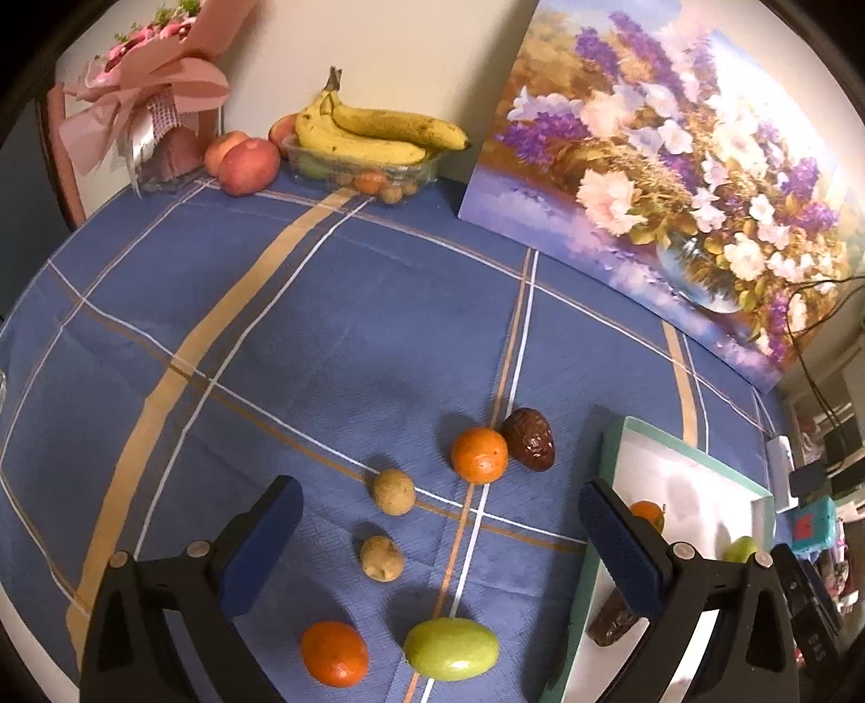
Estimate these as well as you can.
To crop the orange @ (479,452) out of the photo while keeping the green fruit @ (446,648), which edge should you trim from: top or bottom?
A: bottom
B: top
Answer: B
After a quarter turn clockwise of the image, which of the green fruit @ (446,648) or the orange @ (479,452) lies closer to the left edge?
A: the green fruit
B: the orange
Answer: A
